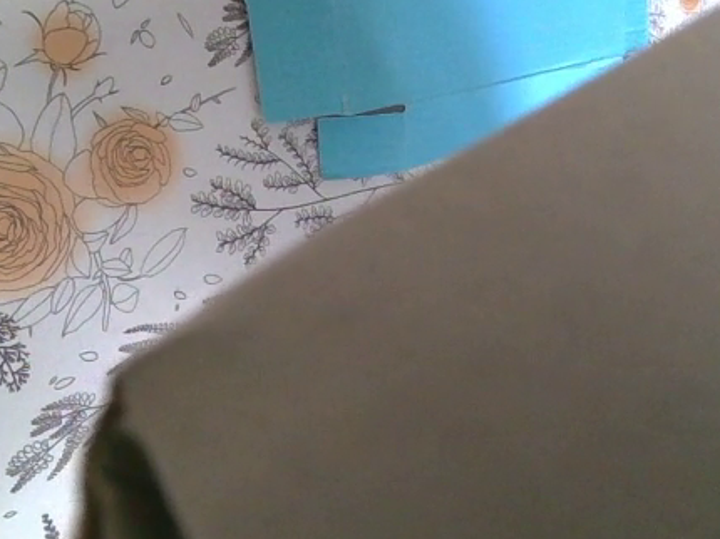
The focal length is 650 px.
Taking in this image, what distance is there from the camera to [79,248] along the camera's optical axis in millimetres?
187

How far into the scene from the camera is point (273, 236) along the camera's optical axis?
0.236m

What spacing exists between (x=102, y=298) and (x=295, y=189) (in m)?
0.081

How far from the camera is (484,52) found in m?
0.278

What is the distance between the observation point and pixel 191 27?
7.99 inches

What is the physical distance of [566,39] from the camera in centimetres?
32.5

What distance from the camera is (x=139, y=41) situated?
0.192m

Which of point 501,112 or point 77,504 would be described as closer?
point 77,504

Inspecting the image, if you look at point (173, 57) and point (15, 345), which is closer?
point (15, 345)

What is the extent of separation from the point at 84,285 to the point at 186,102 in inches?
2.61

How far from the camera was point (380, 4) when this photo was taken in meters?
0.231

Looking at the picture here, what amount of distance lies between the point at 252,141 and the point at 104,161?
0.176 ft

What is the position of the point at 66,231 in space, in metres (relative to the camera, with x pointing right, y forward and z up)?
(-0.086, 0.183, 0.011)

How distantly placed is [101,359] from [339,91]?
119 millimetres

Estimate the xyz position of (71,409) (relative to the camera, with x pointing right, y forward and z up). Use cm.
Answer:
(-8.7, 19.1, -4.2)

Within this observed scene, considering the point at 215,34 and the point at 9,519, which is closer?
the point at 9,519

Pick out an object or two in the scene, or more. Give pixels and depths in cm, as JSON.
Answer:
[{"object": "floral cloth", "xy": [2, 178], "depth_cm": 17.0}]

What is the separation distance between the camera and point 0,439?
17.8 centimetres
